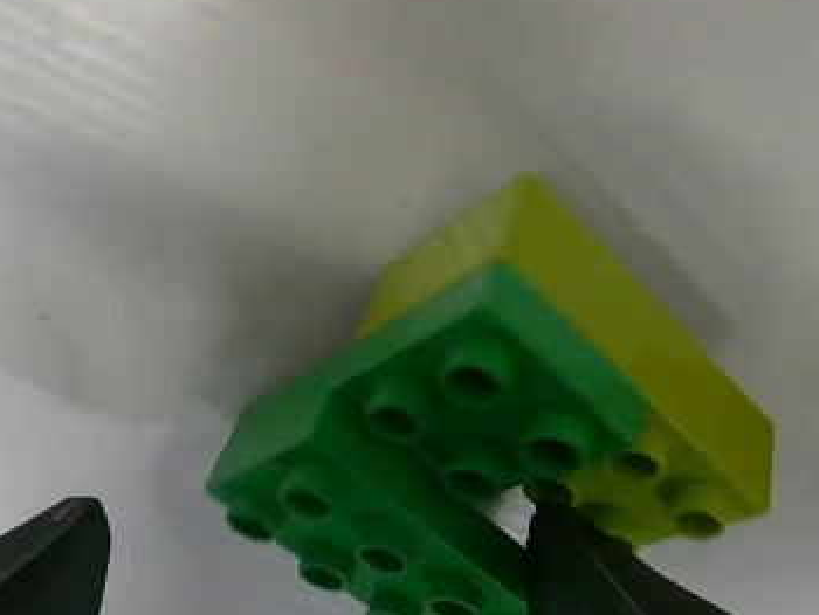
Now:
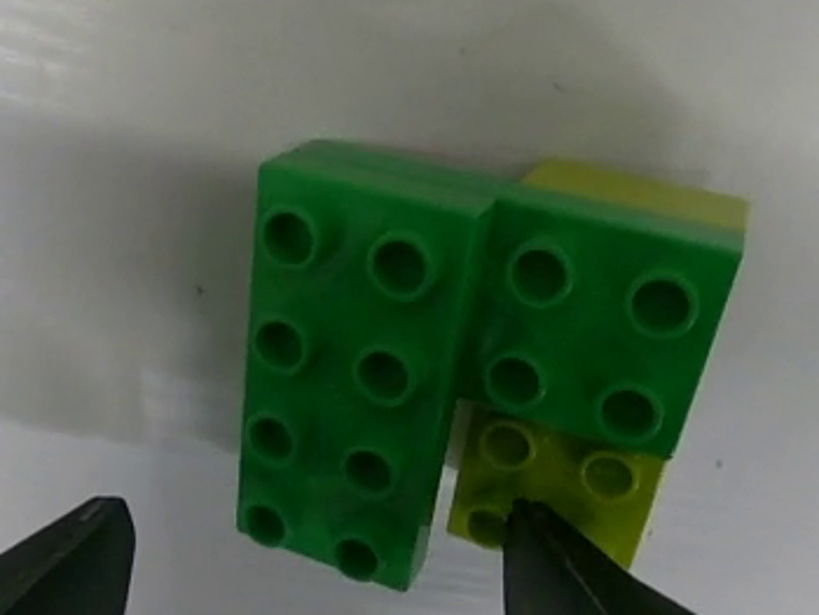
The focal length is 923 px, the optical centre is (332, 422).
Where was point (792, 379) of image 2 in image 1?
hidden
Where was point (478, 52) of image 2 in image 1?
[335, 152]
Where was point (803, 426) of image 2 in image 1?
hidden
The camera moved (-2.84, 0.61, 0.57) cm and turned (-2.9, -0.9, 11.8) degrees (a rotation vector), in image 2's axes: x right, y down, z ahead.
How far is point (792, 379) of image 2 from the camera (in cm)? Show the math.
Same point in image 1: hidden, so can't triangulate
Estimated depth ≈ 17.4 cm
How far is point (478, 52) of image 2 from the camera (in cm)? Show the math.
Same point in image 1: (335, 152)
Lens distortion: small
Corrected for the turn = (335, 152) rotated by (2.9, 0.9, -11.8) degrees = (289, 105)
Disparity in x = 289 − 478 = -189 px
Pixels from centre = 289 − 332 = -43 px
Depth = (focal length × move right − pixels from centre × move ahead) ÷ disparity = (923 × (-2.84) − (-43) × 0.57) ÷ (-189) = (-2621.32 − (-24.51)) ÷ (-189) = -2596.81 ÷ (-189) = 13.7 cm
